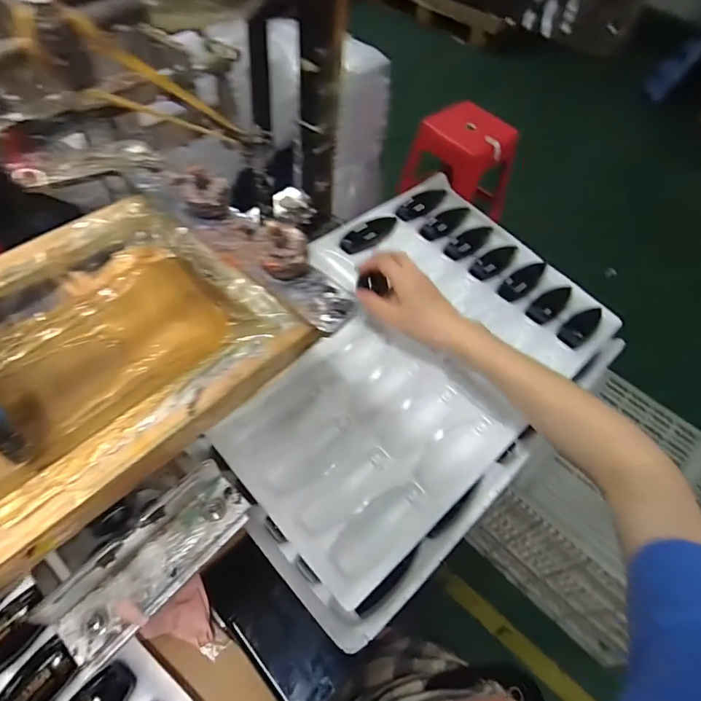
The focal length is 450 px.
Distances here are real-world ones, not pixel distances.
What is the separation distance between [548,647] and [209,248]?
1.431m

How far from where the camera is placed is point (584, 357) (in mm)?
576

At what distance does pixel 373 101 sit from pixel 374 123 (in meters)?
0.072

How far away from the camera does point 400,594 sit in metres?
0.431

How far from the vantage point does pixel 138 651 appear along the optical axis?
0.394 metres

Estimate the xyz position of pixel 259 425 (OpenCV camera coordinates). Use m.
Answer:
(-0.097, 0.079, 0.475)

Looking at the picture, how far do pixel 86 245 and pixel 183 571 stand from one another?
23.1cm

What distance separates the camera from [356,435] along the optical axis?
48.3 centimetres

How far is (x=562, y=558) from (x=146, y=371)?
1.083m

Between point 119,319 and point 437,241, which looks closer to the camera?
point 119,319

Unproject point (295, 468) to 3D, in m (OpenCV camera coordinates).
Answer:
(-0.056, 0.120, 0.457)

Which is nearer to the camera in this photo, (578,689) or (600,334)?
(600,334)

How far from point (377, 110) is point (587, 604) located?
1639 millimetres

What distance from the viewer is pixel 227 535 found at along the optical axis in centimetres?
34.0

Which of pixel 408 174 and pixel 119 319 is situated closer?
pixel 119 319

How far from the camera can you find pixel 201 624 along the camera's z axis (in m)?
0.420

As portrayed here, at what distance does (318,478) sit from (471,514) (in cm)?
16.9

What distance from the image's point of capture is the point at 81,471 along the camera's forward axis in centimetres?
19.9

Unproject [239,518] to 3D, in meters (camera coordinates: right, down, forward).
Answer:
(-0.086, 0.130, 0.347)

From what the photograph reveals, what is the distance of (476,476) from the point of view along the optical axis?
0.479 meters

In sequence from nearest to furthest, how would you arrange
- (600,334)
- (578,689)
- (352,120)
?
(600,334) < (578,689) < (352,120)

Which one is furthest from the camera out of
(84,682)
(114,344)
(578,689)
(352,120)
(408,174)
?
(408,174)

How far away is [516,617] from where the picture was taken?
4.133 ft
